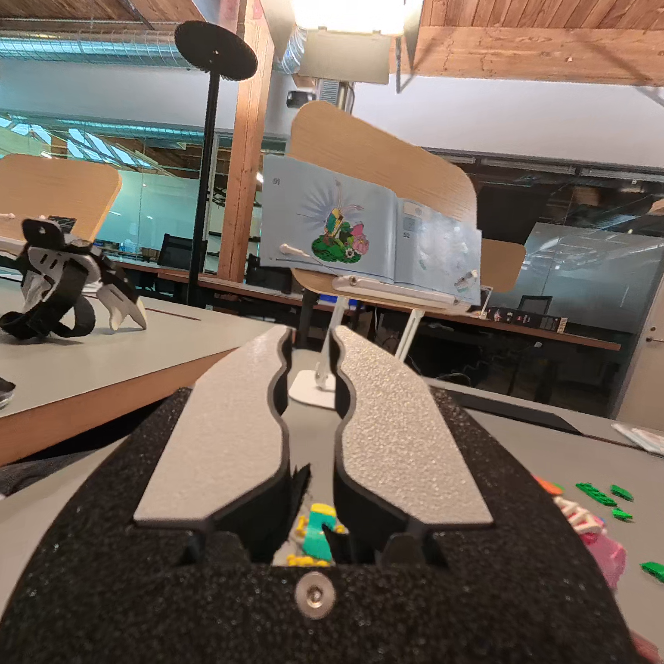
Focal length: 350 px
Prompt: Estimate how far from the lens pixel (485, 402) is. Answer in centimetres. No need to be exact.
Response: 64

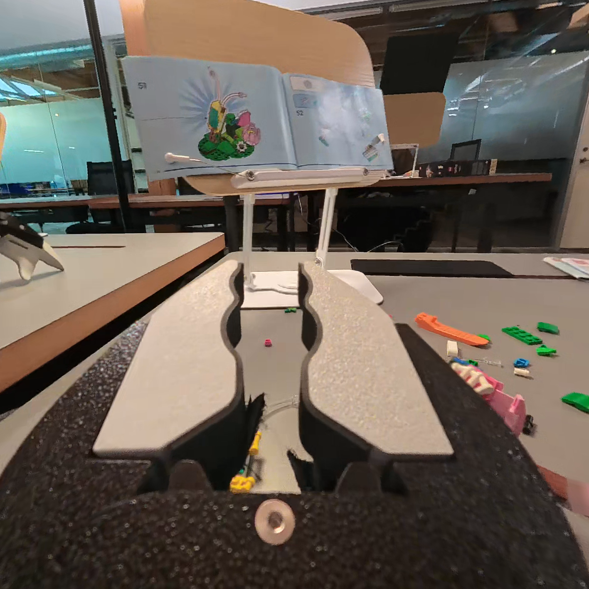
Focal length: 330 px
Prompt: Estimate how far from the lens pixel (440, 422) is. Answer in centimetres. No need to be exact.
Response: 7

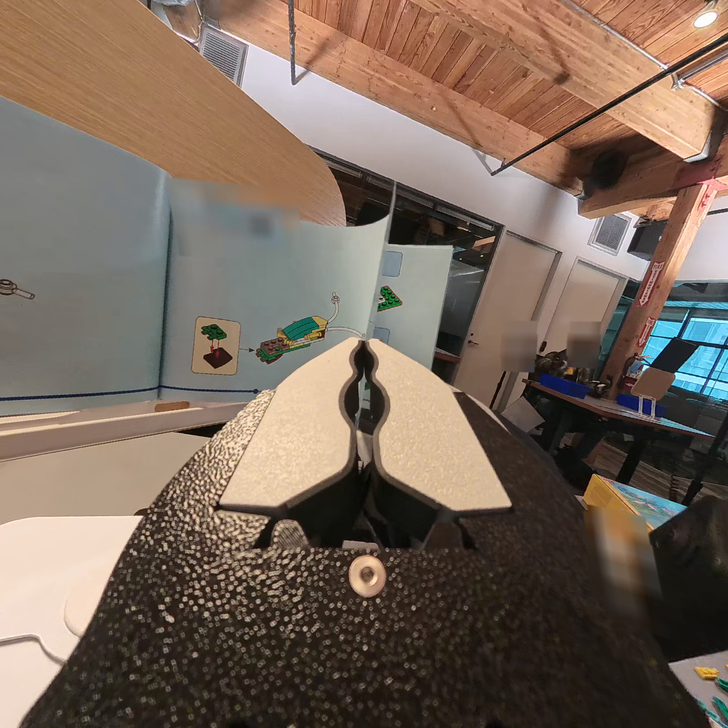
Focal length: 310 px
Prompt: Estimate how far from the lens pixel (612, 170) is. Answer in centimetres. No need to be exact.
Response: 351

